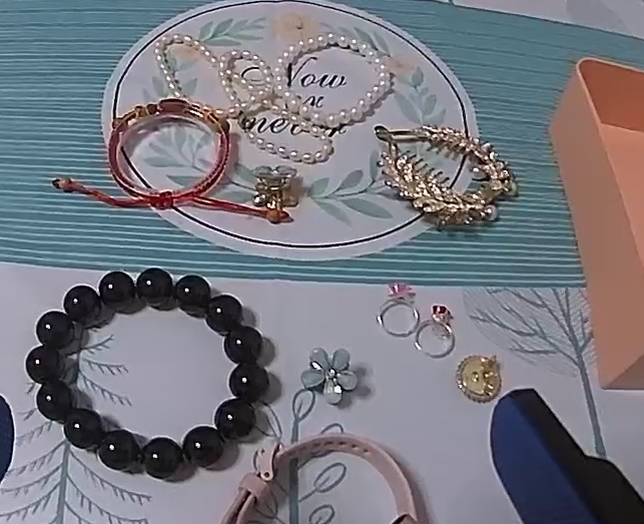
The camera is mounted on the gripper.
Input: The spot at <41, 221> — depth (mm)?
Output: 267 mm.
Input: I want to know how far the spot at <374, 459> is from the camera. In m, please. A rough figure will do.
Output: 0.23 m.
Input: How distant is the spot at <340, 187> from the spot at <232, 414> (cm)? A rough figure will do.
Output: 13 cm.
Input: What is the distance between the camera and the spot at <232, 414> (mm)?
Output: 221 mm.
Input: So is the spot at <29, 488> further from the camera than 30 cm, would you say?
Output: No.
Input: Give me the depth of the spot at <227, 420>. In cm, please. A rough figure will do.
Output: 22 cm.
